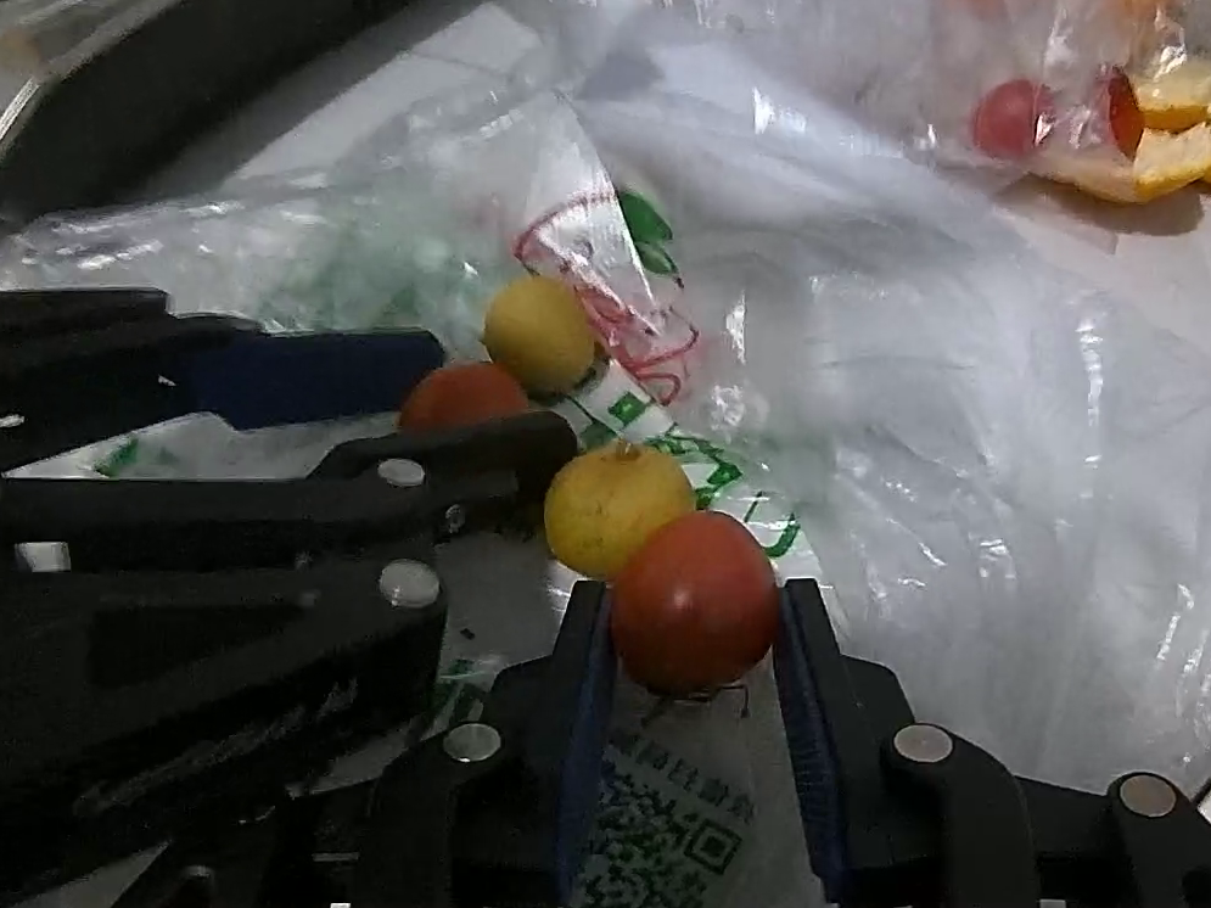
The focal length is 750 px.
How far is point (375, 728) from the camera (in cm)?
7.0
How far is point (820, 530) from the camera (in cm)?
14.3
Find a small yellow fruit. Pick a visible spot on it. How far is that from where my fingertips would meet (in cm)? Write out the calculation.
Where the fingertips would meet: at (697, 611), depth ≈ 12.9 cm
Small yellow fruit: at (612, 494), depth ≈ 13.0 cm
Forward = object depth - fingertip depth = 13.0 - 12.9 = 0.1 cm
Right of the fingertips ≈ -1.5 cm
Down from the fingertips ≈ -2.1 cm
Total distance = √(forward² + right² + down²) = √(0.1² + (-1.5)² + (-2.1)²) = 2.6 cm
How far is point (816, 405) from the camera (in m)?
0.15
